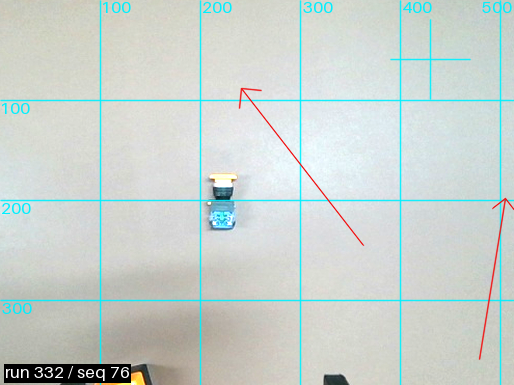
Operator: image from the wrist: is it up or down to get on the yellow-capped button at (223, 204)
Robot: Up
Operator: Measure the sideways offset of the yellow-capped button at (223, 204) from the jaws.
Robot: 3 mm to the right
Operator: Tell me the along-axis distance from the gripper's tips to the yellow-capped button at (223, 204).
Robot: Approximately 415 mm
